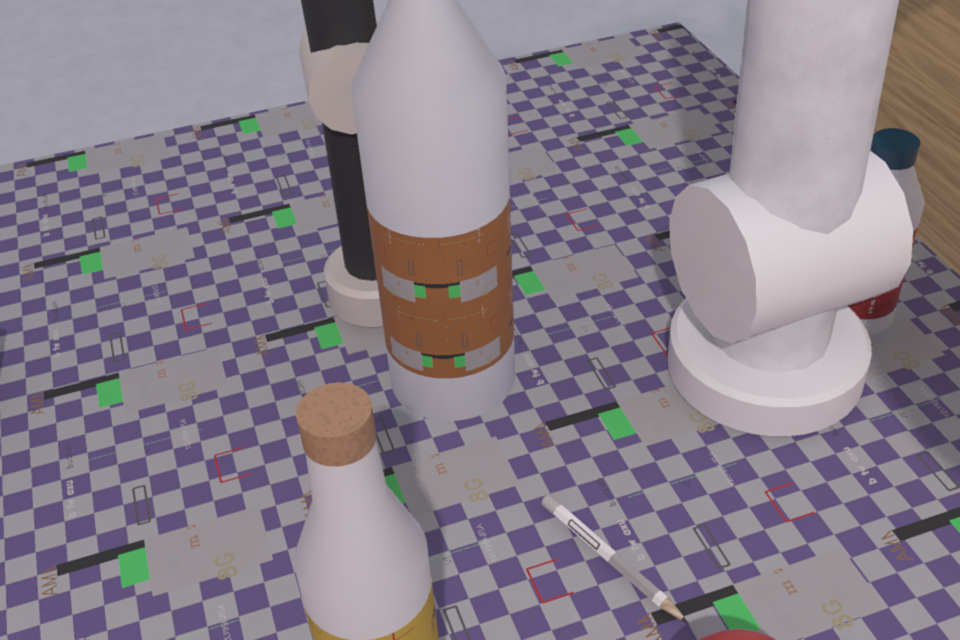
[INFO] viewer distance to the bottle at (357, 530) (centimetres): 45.9
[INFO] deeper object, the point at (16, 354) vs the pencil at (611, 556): point at (16, 354)
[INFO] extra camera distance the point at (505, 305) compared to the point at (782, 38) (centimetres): 13.0
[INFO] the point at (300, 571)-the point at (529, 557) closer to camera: point at (300, 571)
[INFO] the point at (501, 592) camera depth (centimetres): 64.0
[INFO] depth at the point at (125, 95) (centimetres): 289.8
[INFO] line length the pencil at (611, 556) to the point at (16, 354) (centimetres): 46.6
